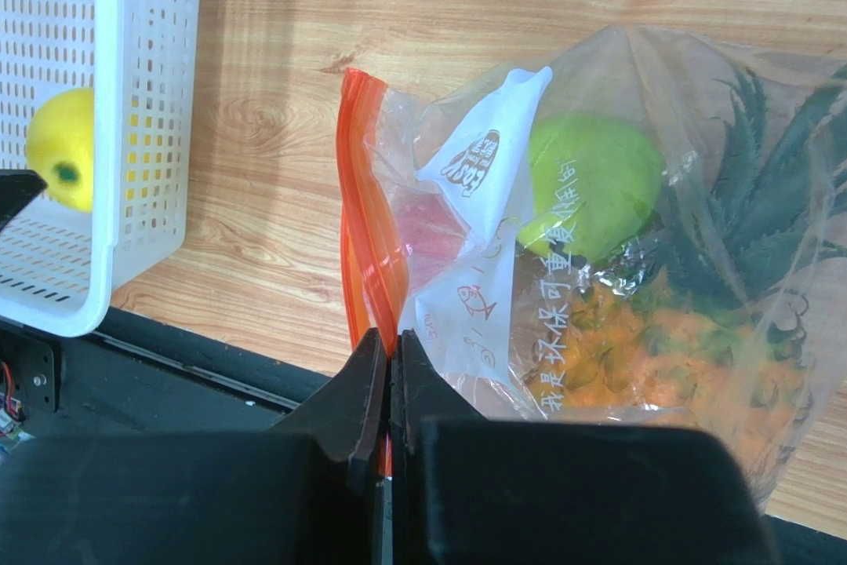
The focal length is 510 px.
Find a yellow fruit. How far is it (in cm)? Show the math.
Pixel: (61, 128)
Endpoints: (59, 201), (60, 94)
Span in the image = √((60 - 59)² + (201 - 94)²) = 107 px
Actual span ≈ 6.8 cm
Depth = focal length × actual span / span in the image = 510 × 6.8 / 107 = 32.4 cm
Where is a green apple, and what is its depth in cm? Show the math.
Pixel: (594, 158)
Endpoints: (583, 256), (602, 115)
Span in the image = √((602 - 583)² + (256 - 115)²) = 142 px
Actual span ≈ 7.0 cm
Depth = focal length × actual span / span in the image = 510 × 7.0 / 142 = 25.1 cm
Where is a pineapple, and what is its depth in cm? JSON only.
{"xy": [657, 342], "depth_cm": 24.8}
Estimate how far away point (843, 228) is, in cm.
22.4
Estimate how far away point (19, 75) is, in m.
0.407
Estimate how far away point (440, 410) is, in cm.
8.7
